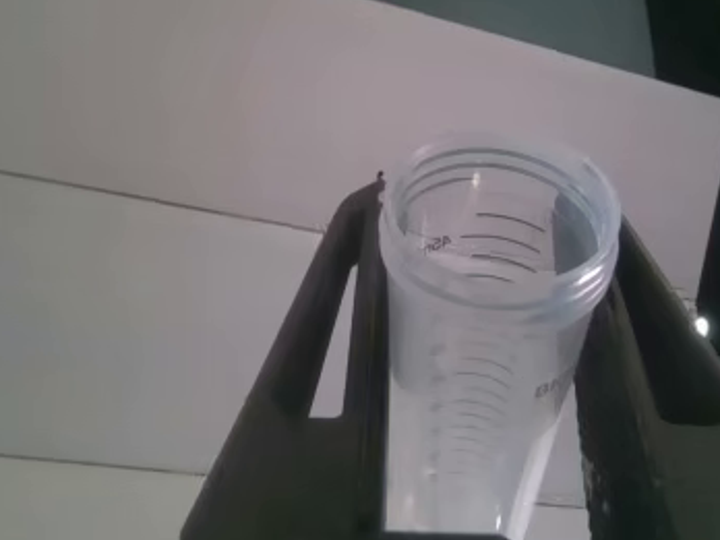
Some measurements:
Prompt: depth from camera for the spot at pixel column 425, row 112
I need it in cm.
Response: about 114.9 centimetres

Prompt: For the spot at pixel column 176, row 92 and the spot at pixel column 648, row 214, whose distance to the camera is larger?
Response: the spot at pixel column 648, row 214

Prompt: I'd like the distance from the camera to the spot at pixel column 623, row 195. I need it in cm.
Response: about 124.6 centimetres

Prompt: What's the length of the vector from the spot at pixel column 272, row 298 to the spot at pixel column 50, row 129, in cm?
Response: about 41.8 centimetres

Prompt: How far into the scene is the spot at pixel column 50, row 129, counting from the camera, in cm?
Response: about 104.2 centimetres

Prompt: Is the spot at pixel column 580, row 516 nearer than 300 centimetres to the camera or not?
Response: yes

